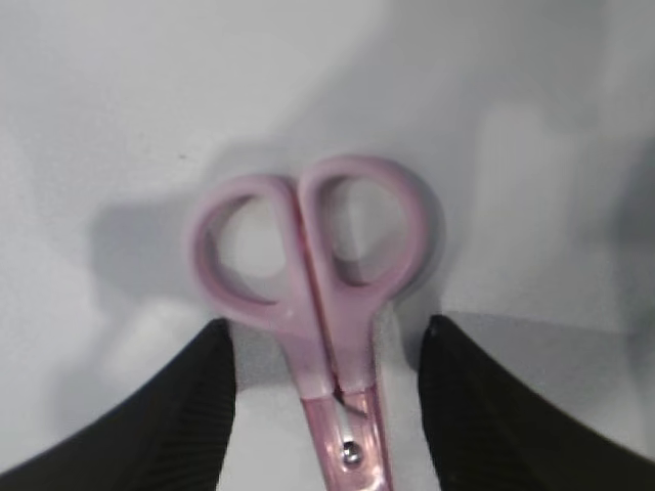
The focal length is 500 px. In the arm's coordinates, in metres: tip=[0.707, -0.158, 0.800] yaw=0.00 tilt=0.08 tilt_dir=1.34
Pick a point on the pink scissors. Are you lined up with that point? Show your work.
Pink scissors: at (313, 256)
Where the gripper would land: (324, 331)
Gap right in the picture ≈ -0.003 m
Gap up in the picture ≈ 0.021 m
Picture right, in the arm's axes = (cos(yaw), sin(yaw)) = (cos(0.00), sin(0.00)) = (1.000, 0.000)
Picture up, in the arm's axes = (-sin(yaw), cos(yaw)) = (0.000, 1.000)
Move = gap right × picture right + gap up × picture up = -0.003 × (1.000, 0.000) + 0.021 × (0.000, 1.000) = (-0.003, 0.021) m
New position = tip + move = (0.707, -0.158) + (-0.003, 0.021) = (0.704, -0.137) m
Distance to move = √((-0.003)² + 0.021²) = 0.021 m
Lined up (within 0.02 m)? 0.021 ≥ 0.02, so no
